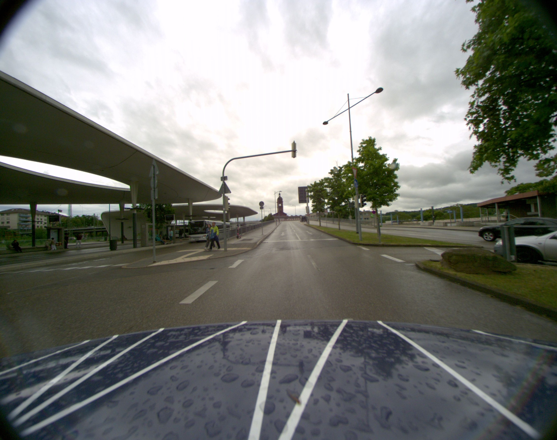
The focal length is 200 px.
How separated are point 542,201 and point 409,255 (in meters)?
26.5

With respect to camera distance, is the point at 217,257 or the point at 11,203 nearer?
the point at 217,257

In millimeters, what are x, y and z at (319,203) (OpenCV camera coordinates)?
(6628, -3139, 32417)

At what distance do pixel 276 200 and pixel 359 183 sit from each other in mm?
35923

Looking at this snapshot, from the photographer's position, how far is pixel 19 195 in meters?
22.9

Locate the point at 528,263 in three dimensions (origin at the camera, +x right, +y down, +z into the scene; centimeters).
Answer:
(784, 132, 616)

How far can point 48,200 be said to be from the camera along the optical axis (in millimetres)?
26862

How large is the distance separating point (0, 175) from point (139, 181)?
1020cm

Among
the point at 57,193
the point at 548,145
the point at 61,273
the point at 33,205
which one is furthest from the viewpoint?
the point at 33,205

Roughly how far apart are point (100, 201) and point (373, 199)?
37.2 metres

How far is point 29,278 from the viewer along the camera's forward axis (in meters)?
7.55

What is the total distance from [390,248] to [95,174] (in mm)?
25224

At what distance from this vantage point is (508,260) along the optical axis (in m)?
5.24

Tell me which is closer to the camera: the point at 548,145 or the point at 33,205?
the point at 548,145

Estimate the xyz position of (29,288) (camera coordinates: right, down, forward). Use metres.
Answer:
(-7.55, 1.99, 5.90)

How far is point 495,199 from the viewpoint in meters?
24.1

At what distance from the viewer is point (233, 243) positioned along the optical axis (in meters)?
14.4

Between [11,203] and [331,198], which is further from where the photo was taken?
[11,203]

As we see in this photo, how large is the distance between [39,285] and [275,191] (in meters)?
44.9

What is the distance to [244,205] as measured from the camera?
5112 cm

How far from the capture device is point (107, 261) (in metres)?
11.3

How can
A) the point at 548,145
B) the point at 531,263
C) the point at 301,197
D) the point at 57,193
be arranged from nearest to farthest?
the point at 548,145, the point at 531,263, the point at 57,193, the point at 301,197

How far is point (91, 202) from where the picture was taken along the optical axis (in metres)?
29.7
